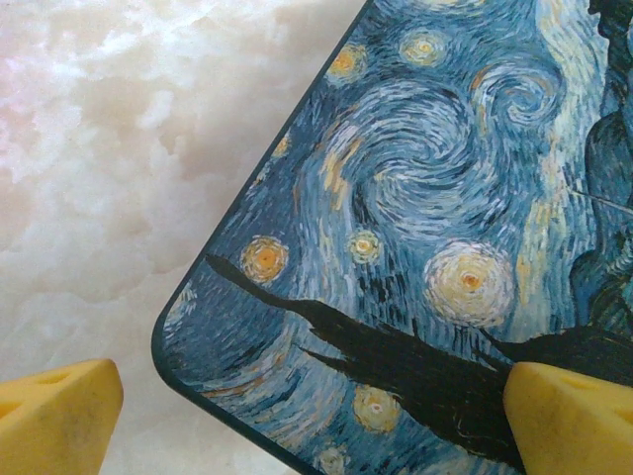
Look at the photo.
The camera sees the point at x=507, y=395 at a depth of 9.4 centimeters.
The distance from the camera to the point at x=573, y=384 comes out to 7.9 centimeters.
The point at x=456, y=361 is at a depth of 9.7 centimeters.
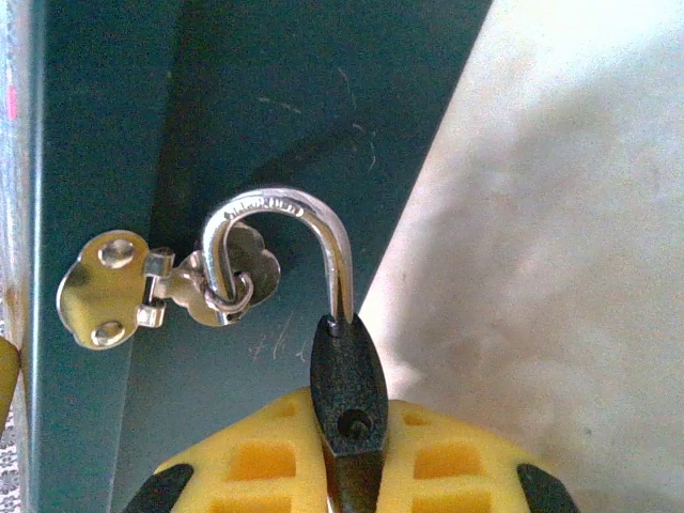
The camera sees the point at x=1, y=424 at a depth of 9.6 centimeters.
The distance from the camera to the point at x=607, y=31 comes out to 6.9 centimeters.
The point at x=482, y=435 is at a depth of 7.3 centimeters.
